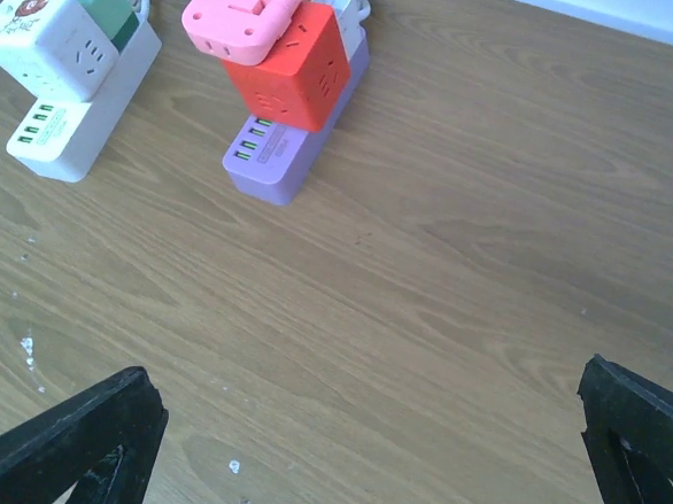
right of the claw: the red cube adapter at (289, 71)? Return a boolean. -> false
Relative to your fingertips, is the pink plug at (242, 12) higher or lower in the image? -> higher
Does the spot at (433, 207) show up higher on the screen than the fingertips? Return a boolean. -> true
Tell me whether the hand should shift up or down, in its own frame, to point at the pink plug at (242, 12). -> up
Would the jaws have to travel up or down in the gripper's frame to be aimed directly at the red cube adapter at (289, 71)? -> up
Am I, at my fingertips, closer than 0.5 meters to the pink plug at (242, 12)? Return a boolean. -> true
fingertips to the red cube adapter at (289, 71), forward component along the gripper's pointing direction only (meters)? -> 0.210
